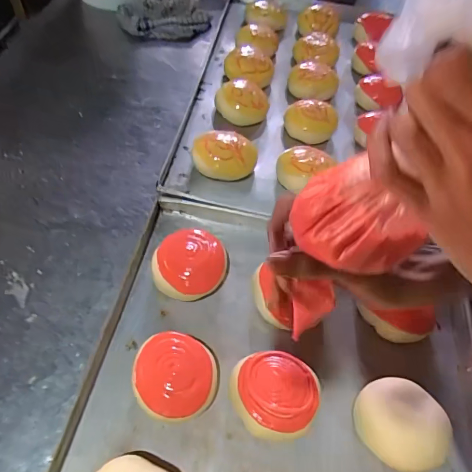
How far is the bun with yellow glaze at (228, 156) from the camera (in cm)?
62.2
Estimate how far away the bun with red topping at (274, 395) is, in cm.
42.6
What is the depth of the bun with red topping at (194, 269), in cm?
51.1
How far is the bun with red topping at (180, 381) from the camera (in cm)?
43.0
